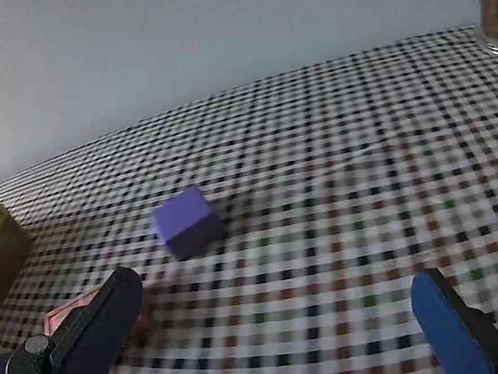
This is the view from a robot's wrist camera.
The purple block located at 187,223 is approximately 3.7 centimetres in width.
